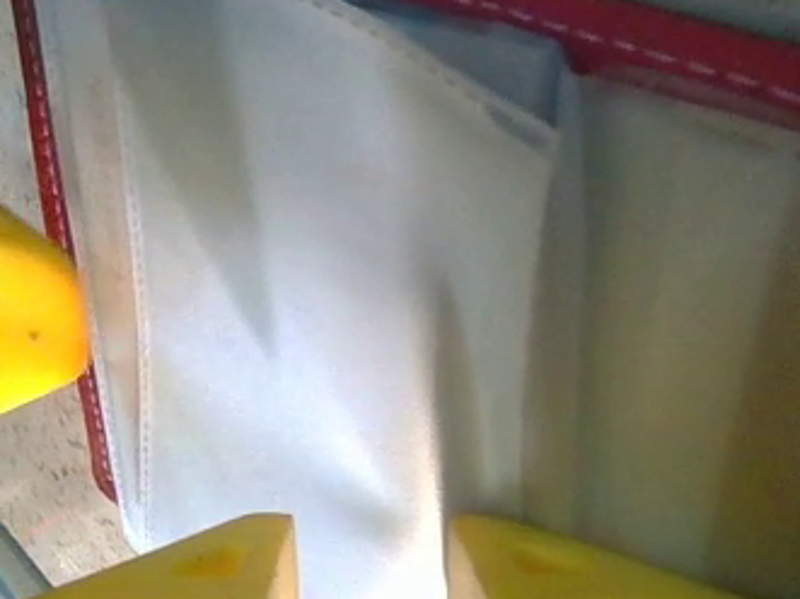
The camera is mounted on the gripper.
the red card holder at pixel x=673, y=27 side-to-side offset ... 2 centimetres to the right
